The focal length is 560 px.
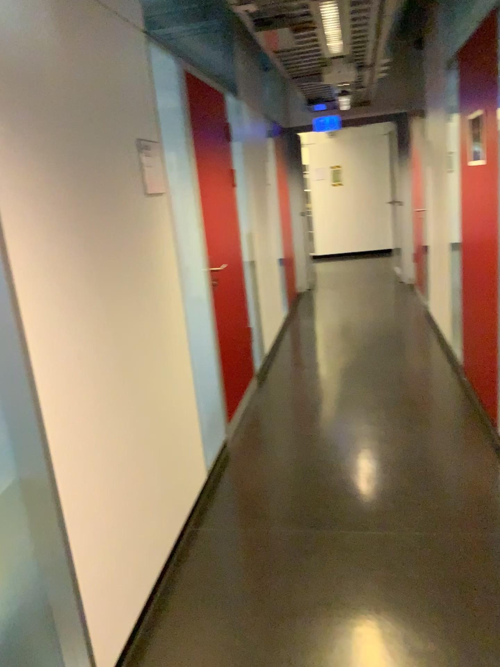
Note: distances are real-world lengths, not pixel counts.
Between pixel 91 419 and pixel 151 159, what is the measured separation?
1206 millimetres

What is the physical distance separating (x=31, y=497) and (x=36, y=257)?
0.65 metres

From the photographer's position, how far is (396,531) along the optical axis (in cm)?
235

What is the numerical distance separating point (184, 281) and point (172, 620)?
1.53 metres

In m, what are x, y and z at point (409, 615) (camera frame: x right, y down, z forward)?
(0.55, 0.98, 1.89)

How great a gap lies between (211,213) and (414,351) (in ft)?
7.19

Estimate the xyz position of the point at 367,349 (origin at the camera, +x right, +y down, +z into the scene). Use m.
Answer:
(1.02, 0.20, 4.81)

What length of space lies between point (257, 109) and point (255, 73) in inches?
11.7

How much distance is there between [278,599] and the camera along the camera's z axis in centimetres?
203

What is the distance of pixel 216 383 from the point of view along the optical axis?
3.27 m

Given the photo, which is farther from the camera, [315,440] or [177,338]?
[315,440]

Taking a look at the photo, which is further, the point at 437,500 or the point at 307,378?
the point at 307,378

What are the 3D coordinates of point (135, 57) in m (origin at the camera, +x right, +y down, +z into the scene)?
(-0.46, -1.10, 2.28)

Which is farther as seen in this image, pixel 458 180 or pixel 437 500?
pixel 458 180

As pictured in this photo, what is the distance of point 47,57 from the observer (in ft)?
5.17

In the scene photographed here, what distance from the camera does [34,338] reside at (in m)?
1.45

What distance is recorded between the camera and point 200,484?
284 cm

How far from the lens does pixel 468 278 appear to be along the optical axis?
10.5 feet

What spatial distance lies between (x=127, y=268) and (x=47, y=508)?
92 centimetres

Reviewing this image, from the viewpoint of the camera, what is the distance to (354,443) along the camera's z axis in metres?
3.15

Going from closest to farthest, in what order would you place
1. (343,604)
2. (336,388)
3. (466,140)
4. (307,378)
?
1. (343,604)
2. (466,140)
3. (336,388)
4. (307,378)

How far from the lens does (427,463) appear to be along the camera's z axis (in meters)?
2.85

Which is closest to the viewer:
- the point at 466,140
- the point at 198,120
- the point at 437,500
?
the point at 437,500
